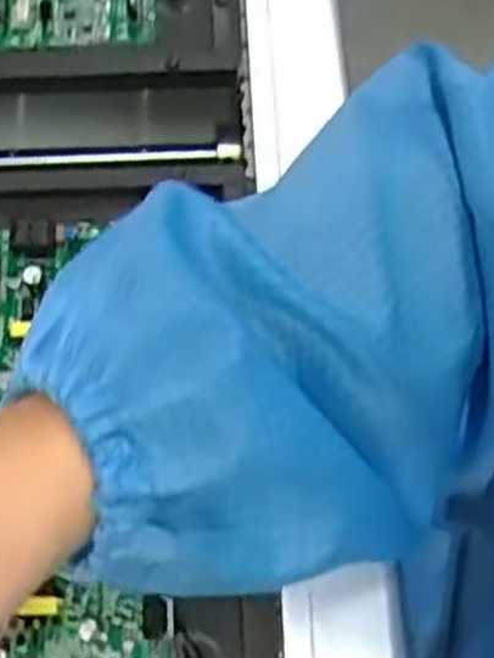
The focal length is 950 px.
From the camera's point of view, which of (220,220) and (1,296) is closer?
(220,220)

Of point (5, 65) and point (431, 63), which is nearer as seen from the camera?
point (431, 63)

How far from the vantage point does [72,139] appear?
57.3 cm

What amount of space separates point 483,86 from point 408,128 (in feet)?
0.12

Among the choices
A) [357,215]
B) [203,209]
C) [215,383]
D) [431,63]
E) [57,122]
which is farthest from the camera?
[57,122]

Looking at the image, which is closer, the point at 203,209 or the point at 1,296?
the point at 203,209

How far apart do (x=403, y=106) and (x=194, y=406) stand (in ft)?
0.58

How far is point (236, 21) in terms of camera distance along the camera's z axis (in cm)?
46.6

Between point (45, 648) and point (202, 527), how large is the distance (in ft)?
0.41

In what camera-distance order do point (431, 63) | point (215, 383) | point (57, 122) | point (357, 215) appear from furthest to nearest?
1. point (57, 122)
2. point (431, 63)
3. point (357, 215)
4. point (215, 383)

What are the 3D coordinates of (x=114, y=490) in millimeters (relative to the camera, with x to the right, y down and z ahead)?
(-37, 45, 265)

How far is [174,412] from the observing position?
26.7 centimetres

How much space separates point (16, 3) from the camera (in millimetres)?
464

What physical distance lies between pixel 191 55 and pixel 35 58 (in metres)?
0.08

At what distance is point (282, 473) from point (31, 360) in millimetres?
83

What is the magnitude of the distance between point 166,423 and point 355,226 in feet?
0.35

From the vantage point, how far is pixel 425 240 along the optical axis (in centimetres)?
33.9

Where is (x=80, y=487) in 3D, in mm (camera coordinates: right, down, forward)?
(-46, 44, 266)

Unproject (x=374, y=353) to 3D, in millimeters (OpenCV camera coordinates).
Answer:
(41, 8, 319)

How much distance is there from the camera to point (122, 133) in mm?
569

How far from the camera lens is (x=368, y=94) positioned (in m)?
0.39

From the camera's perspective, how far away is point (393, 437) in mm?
347

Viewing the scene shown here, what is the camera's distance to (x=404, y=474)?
0.36 m
